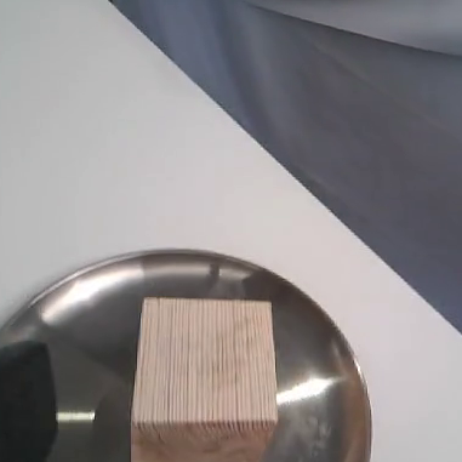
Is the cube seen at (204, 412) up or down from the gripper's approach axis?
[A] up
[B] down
B
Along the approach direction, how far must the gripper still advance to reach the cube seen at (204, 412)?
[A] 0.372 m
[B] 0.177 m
B
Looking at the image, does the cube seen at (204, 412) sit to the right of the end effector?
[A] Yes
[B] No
B
